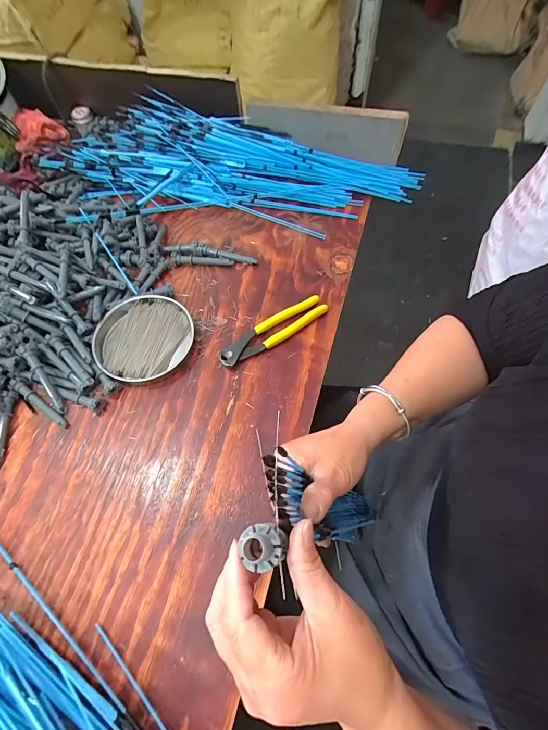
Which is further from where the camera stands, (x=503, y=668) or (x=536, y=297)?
(x=536, y=297)

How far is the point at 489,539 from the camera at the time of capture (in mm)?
251

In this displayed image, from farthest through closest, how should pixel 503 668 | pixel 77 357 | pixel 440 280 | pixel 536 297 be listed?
pixel 440 280
pixel 77 357
pixel 536 297
pixel 503 668

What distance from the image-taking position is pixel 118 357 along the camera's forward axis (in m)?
0.487

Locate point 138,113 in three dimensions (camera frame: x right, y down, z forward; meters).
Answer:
(-0.234, -0.434, 0.626)

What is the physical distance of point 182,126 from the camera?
24.70 inches

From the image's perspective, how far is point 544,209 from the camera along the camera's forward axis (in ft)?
2.810

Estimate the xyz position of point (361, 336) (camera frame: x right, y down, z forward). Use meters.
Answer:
(0.324, -0.107, 1.340)

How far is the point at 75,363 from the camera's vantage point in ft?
1.536

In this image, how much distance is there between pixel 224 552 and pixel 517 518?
275mm

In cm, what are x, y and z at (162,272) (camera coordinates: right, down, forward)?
(-17.4, -14.4, 56.6)

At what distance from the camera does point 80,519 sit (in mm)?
404

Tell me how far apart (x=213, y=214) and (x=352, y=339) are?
0.825 metres

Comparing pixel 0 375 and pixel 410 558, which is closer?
pixel 410 558

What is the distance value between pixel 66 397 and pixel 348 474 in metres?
0.377

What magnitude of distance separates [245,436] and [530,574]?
0.294 metres

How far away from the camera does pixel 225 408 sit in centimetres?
46.3

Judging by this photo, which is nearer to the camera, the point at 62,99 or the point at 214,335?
the point at 214,335

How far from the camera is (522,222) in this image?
910 mm

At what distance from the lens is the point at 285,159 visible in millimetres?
629

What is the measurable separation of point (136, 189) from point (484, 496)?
26.38 inches

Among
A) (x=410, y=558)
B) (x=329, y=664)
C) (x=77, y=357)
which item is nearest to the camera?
(x=329, y=664)

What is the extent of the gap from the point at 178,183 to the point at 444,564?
0.646m
